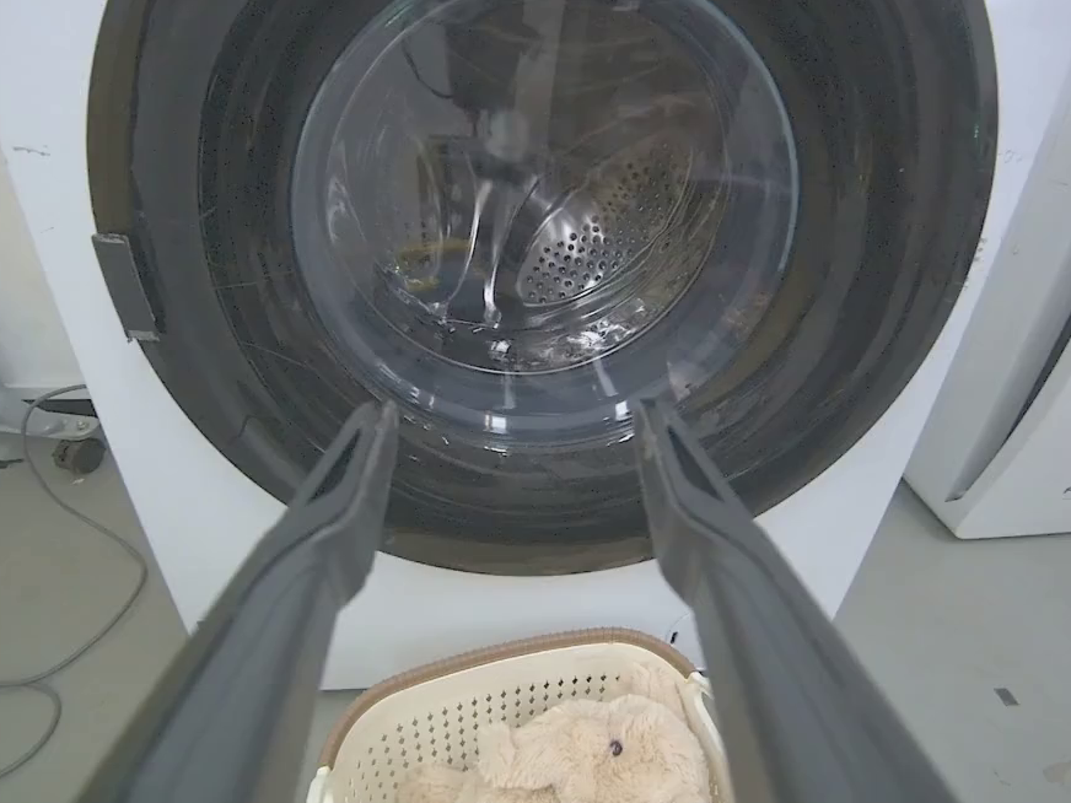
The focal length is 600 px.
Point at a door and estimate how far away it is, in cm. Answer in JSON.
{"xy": [850, 265], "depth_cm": 35.9}
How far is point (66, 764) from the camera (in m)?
0.551
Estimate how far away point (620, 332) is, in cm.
44.9
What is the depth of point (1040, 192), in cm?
63.8
